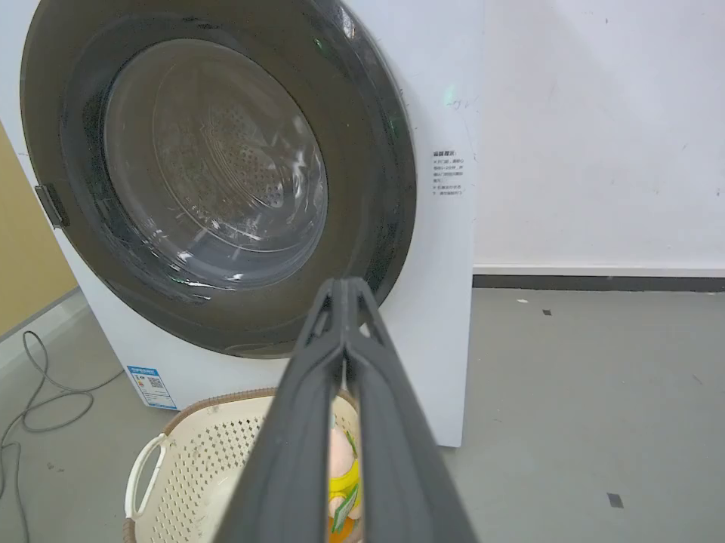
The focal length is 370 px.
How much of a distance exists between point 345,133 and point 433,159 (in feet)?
0.306

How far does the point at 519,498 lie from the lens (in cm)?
55.4

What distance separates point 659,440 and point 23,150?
105.6 cm

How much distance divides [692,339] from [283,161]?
90.3 cm

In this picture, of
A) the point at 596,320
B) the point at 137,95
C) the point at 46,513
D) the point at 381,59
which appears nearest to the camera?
the point at 381,59

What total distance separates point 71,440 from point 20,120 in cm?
62.1

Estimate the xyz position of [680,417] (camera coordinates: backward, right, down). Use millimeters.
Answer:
(-642, 540, 248)

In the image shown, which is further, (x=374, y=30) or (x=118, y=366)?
(x=118, y=366)

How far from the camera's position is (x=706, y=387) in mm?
690

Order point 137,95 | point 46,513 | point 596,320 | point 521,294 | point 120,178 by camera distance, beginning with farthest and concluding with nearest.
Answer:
point 521,294 → point 596,320 → point 46,513 → point 120,178 → point 137,95

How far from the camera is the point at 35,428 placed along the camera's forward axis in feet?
2.411

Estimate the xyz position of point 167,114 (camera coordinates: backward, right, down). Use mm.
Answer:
(-441, -243, -196)

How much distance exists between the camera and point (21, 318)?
96.1 centimetres

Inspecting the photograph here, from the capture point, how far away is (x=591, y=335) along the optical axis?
837mm

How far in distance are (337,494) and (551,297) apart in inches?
29.47

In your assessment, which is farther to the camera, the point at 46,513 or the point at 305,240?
the point at 46,513

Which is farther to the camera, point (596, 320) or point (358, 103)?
point (596, 320)

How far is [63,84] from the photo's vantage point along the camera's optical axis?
0.387 m

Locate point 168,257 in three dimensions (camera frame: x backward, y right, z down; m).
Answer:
(-0.521, -0.282, -0.020)

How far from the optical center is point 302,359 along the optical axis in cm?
8.1

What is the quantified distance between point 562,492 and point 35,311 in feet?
4.401

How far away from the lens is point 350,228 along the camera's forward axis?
0.403 metres

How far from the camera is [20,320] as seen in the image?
3.141 feet
